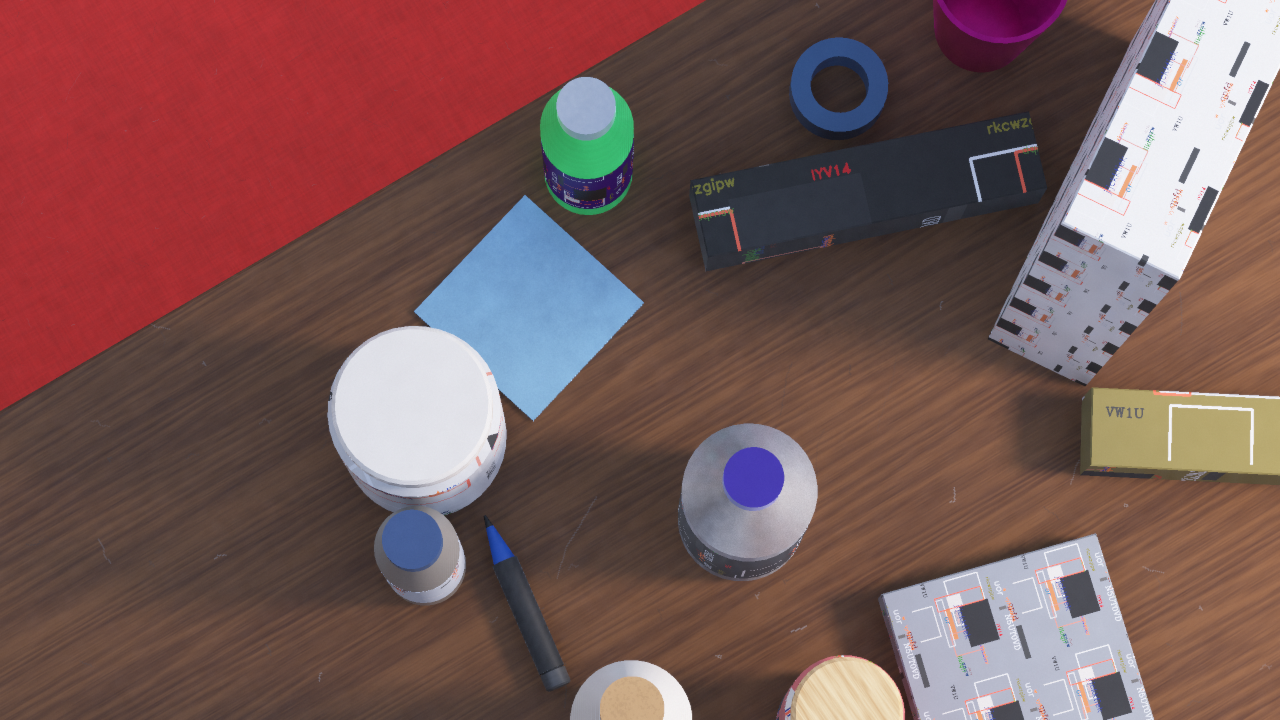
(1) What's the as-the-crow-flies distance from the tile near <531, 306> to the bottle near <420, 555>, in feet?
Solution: Going straight from the tile near <531, 306> to the bottle near <420, 555> covers 0.6 feet.
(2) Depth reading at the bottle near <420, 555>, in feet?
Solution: The bottle near <420, 555> appears at a camera distance of 5.1 feet.
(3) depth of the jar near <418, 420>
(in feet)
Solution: The camera sees the jar near <418, 420> at a depth of 5.2 feet.
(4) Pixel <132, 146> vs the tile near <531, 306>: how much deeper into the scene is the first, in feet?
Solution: From the camera, pixel <132, 146> is more distant than the tile near <531, 306> by 2.9 feet.
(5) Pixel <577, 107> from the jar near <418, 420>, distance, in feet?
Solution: As the crow flies, pixel <577, 107> to the jar near <418, 420> is 0.6 feet.
